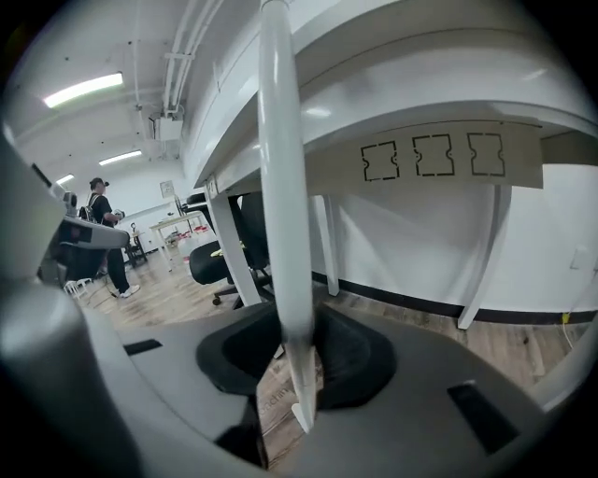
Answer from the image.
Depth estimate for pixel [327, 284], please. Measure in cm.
96.2 centimetres
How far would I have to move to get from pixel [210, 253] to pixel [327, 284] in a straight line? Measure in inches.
30.2 inches
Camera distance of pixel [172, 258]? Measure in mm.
2533 millimetres
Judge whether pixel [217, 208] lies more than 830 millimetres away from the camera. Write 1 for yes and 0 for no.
0
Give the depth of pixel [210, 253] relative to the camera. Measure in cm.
68.2 centimetres
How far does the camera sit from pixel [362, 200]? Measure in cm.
63.9 centimetres
